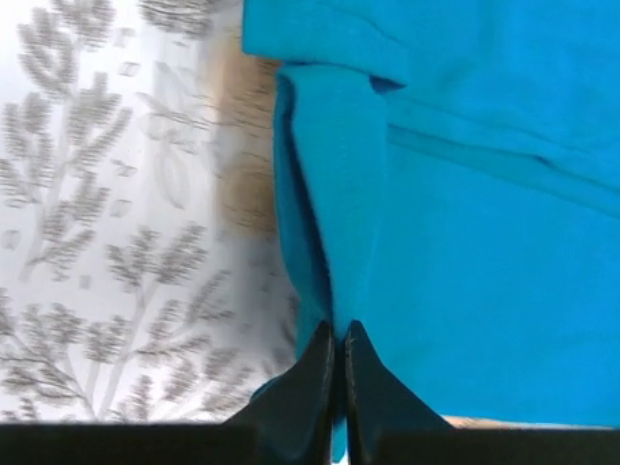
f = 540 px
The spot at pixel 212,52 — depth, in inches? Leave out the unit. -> 7.7
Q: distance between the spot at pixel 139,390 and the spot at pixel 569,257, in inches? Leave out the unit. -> 7.5
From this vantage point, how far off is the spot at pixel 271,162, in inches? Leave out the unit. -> 8.0
